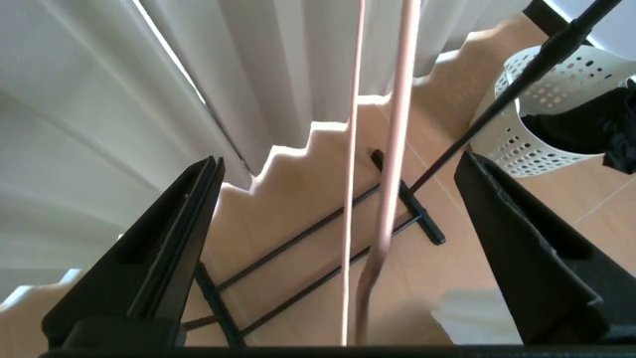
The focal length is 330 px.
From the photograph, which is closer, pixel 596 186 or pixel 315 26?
pixel 315 26

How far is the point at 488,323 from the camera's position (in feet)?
3.425

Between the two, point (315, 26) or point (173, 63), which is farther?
point (315, 26)

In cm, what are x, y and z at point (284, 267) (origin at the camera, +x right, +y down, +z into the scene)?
(-10.3, 30.5, 112.3)

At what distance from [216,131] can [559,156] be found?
0.963 m

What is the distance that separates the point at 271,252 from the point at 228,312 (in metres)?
0.240

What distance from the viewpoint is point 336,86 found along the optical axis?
3.333 ft

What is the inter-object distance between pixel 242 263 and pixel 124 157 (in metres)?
0.585

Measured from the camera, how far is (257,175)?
122.7cm

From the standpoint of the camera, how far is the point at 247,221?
1177mm

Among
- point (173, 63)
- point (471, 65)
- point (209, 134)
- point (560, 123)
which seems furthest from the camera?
point (471, 65)

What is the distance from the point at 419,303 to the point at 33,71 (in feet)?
3.698

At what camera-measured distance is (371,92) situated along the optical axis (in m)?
1.265

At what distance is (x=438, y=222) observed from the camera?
116.1cm

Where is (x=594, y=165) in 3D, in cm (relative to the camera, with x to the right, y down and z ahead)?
(106.8, -5.0, 122.0)

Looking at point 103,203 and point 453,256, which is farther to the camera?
point 453,256

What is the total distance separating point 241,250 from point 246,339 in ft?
0.951

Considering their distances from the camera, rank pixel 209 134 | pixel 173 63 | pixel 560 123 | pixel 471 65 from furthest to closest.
pixel 471 65, pixel 560 123, pixel 209 134, pixel 173 63

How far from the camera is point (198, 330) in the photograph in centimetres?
106.2

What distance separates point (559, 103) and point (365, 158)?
0.740 m

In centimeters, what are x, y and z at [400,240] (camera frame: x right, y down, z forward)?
(30.4, 21.6, 114.3)

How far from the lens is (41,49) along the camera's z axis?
43.4 centimetres

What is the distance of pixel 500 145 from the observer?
105.2 centimetres
